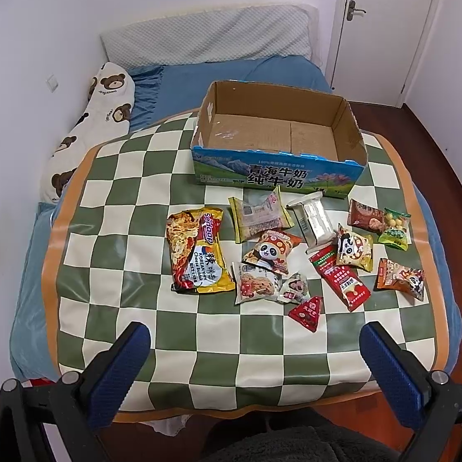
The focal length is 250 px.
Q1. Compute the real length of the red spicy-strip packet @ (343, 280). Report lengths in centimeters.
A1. 15 cm

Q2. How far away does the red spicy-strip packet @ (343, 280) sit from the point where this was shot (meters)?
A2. 0.51 m

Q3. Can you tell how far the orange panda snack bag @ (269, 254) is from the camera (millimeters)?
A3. 524 mm

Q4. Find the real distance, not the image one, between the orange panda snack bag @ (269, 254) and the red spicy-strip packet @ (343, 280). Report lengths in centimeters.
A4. 17 cm

